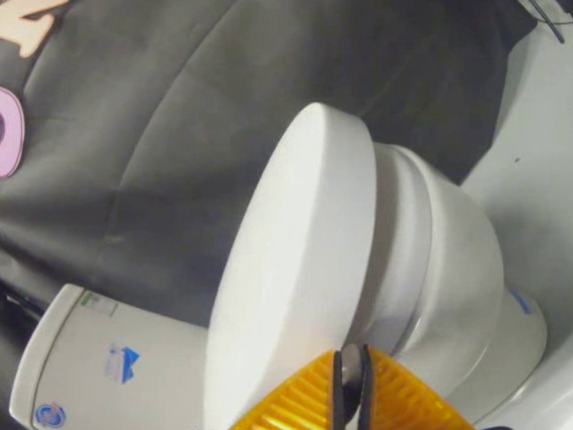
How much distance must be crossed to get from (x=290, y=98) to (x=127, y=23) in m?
0.43

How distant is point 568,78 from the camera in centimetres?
52.6

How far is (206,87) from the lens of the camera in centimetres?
61.2

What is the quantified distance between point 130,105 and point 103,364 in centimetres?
56.5

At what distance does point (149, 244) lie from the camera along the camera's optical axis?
787mm

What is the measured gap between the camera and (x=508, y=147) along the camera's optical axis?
67.8cm

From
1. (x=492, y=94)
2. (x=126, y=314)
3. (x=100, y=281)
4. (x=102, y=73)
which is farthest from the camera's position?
(x=100, y=281)

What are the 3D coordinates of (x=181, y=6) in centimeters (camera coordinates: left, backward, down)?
(24.5, -51.9, -48.9)

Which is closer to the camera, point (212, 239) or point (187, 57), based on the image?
point (187, 57)

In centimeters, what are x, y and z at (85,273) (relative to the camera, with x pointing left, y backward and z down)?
(59.0, -79.9, 17.8)

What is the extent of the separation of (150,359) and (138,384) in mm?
62

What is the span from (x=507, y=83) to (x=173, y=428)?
3.940 ft

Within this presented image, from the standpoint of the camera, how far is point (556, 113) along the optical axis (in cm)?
55.2

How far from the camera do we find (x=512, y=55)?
2.438 feet

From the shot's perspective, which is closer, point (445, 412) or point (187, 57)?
point (445, 412)

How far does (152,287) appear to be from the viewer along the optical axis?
0.85 m

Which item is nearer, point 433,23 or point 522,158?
point 433,23

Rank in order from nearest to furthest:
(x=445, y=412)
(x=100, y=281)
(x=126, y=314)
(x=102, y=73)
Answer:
(x=445, y=412) → (x=126, y=314) → (x=102, y=73) → (x=100, y=281)

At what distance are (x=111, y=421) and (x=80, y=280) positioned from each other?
0.63 meters

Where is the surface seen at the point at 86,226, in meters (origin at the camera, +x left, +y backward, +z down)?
(0.534, -0.747, 0.027)

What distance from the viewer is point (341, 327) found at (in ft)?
0.43

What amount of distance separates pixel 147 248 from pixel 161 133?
1.105 feet

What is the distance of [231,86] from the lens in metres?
0.61
